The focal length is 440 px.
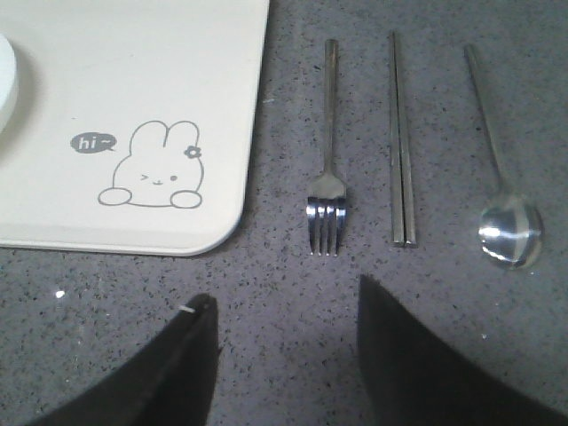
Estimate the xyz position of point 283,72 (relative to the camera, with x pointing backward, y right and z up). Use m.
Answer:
(-0.337, 0.002, 0.100)

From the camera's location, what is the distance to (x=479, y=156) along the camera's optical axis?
0.293 meters

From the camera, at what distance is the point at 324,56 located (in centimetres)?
34.4

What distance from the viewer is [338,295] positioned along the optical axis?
9.82 inches

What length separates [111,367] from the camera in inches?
9.25

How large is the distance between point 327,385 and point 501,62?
26.8cm

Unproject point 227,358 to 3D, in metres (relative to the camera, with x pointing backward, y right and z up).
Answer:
(-0.235, -0.029, -0.083)

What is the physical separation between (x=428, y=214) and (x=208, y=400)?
206mm

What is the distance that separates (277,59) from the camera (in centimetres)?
34.4

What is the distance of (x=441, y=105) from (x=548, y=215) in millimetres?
102

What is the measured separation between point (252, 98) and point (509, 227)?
0.187 m

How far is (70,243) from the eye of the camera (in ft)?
0.866

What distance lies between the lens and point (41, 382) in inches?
9.16

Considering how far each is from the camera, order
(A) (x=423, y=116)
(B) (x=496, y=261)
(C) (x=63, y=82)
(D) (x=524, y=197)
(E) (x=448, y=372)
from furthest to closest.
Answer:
(C) (x=63, y=82), (A) (x=423, y=116), (D) (x=524, y=197), (B) (x=496, y=261), (E) (x=448, y=372)

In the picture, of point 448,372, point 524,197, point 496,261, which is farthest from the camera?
point 524,197

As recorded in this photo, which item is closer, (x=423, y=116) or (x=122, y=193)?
(x=122, y=193)

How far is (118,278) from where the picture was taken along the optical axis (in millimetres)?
259

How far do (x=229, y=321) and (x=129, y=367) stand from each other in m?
0.170

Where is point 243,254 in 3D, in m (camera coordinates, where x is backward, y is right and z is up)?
(-0.264, -0.023, -0.031)

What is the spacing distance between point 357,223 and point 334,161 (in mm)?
49

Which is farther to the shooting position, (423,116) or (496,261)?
(423,116)

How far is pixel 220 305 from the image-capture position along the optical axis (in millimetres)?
249

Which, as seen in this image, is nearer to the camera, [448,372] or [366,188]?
[448,372]
